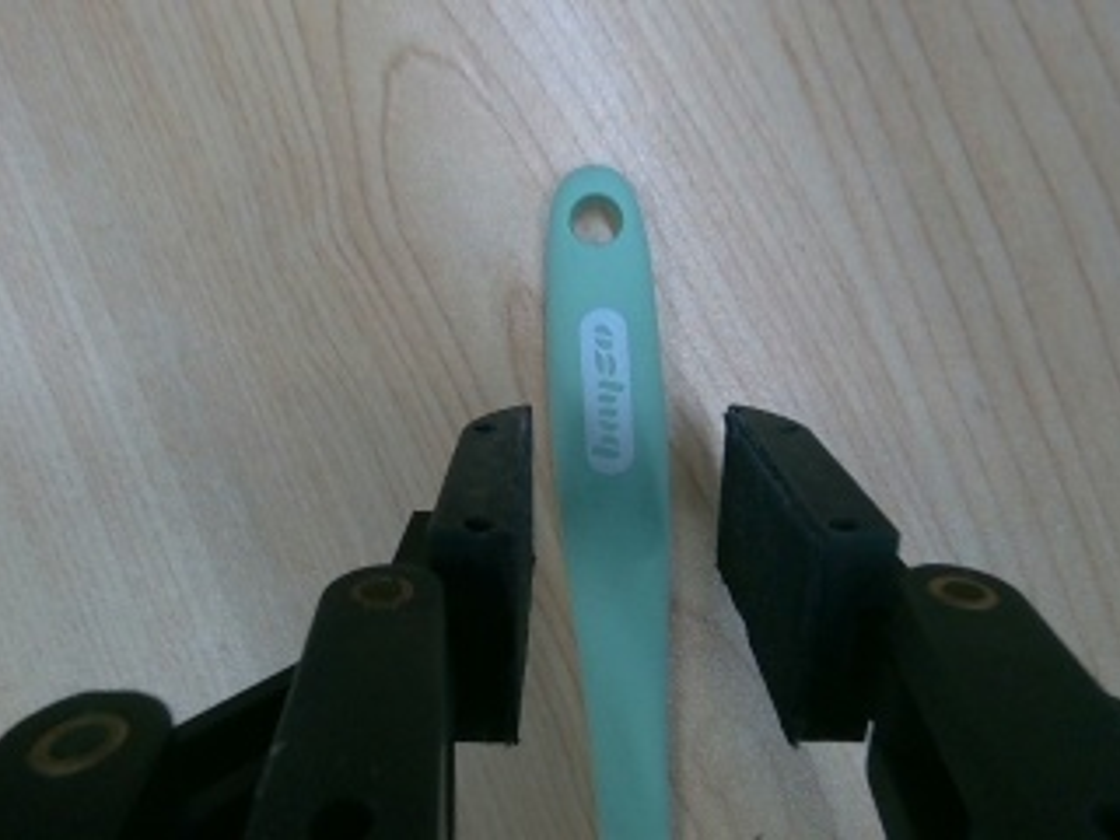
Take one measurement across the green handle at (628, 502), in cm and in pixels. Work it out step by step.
Actual size: about 1.8 cm
Endpoints: (560, 507), (671, 499)
Size in pixels = sqrt((671 - 560)^2 + (507 - 499)^2) = 111 px
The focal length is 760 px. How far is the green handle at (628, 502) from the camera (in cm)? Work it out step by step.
Depth = focal length * actual size / size in pixels = 760 * 1.8 / 111 = 12.3 cm
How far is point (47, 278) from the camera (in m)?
0.122
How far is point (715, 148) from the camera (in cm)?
12.1
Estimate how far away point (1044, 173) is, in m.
0.121
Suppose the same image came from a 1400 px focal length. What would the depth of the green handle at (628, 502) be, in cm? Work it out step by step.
Depth = focal length * actual size / size in pixels = 1400 * 1.8 / 111 = 22.7 cm
